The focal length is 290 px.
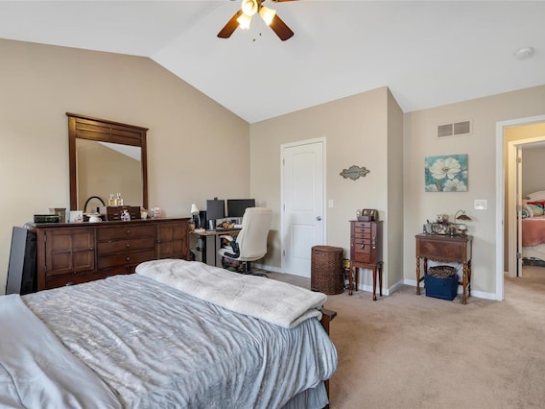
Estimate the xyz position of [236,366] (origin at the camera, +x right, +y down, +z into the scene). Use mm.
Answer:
(-140, 625, 1119)

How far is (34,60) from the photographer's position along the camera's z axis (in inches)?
119

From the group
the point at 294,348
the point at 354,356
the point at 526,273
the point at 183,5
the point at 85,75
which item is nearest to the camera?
the point at 294,348

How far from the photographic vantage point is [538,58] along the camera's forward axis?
3.08 m

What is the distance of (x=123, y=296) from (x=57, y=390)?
94 cm

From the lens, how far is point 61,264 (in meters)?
2.80

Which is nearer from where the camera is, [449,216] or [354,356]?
[354,356]

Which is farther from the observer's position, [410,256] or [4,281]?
[410,256]

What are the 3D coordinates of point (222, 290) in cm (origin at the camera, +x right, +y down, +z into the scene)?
(-29, 49, 166)

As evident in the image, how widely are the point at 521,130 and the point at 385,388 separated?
4472 millimetres

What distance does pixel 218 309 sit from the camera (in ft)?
4.92

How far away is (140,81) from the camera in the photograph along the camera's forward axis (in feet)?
12.7

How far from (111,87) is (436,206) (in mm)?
4548

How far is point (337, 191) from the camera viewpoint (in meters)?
4.28

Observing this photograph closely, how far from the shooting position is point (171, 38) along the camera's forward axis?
11.3 feet

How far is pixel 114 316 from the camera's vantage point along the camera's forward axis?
4.59 ft

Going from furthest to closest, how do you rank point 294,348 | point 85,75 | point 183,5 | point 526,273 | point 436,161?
point 526,273
point 436,161
point 85,75
point 183,5
point 294,348

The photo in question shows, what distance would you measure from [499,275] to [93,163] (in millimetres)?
5106

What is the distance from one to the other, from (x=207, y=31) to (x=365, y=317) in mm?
3566

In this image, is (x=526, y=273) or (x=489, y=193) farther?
(x=526, y=273)

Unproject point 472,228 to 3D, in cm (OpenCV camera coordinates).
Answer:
(254, 31, 381)

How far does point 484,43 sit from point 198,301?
356cm

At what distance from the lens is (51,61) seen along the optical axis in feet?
10.3
